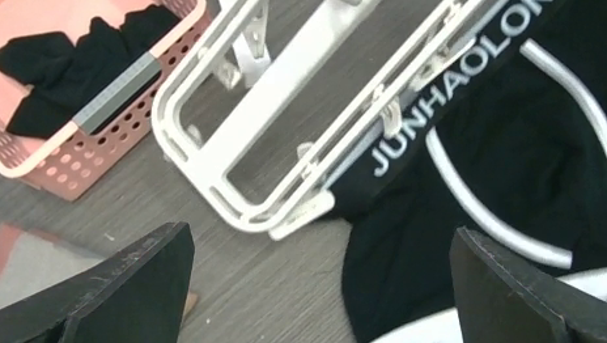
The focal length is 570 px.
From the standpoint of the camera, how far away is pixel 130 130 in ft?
1.617

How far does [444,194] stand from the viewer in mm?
430

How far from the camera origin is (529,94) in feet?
1.371

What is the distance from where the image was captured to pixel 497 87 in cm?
42.9

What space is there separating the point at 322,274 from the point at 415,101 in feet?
0.492

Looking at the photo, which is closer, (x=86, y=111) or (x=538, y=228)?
(x=538, y=228)

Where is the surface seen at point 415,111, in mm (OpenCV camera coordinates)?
(75, -40, 378)

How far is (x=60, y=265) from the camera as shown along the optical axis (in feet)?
1.449

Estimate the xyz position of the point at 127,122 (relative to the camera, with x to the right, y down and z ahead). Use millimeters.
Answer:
(-148, -42, 484)

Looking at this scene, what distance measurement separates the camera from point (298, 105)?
0.497m

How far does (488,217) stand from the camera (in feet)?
1.367

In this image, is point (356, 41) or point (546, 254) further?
point (356, 41)

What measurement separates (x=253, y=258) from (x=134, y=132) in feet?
0.514

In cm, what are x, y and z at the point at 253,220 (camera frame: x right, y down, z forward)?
(-3.7, 3.6, 42.3)

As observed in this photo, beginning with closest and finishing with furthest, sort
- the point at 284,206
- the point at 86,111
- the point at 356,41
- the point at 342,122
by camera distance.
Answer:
the point at 342,122
the point at 284,206
the point at 86,111
the point at 356,41

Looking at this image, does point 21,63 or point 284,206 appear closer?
point 284,206

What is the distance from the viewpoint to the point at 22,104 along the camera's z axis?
1.768 feet

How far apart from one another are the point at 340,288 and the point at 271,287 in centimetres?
5.5

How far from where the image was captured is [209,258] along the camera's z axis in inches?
17.98

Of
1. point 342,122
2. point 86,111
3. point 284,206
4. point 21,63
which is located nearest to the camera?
point 342,122

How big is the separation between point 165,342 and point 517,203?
0.346m

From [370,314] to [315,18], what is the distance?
211 mm

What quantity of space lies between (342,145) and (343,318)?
134mm
